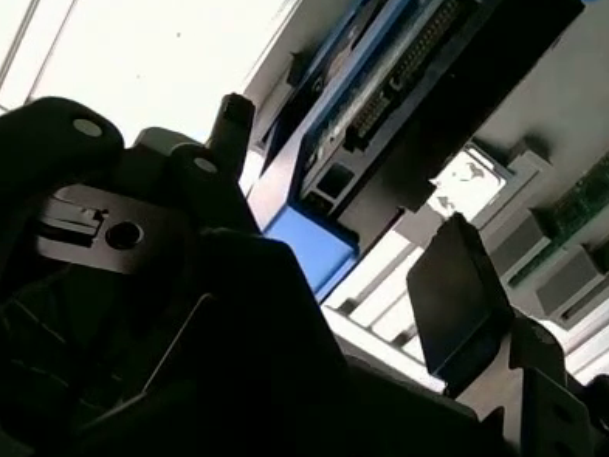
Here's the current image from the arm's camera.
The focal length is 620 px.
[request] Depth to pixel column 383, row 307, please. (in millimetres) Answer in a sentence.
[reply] The range from the camera to pixel column 383, row 307 is 357 millimetres.
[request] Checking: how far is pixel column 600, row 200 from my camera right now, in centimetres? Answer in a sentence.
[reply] Pixel column 600, row 200 sits 27.7 centimetres from the camera.
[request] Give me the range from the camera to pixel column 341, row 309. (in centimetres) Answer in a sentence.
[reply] Seen from the camera, pixel column 341, row 309 lies at a depth of 36.0 centimetres.
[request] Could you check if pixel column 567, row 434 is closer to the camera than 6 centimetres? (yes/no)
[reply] No
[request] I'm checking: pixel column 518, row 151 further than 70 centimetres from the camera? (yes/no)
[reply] No
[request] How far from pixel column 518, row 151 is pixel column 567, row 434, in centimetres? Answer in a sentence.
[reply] Taking depth into account, pixel column 567, row 434 and pixel column 518, row 151 are 21.3 centimetres apart.
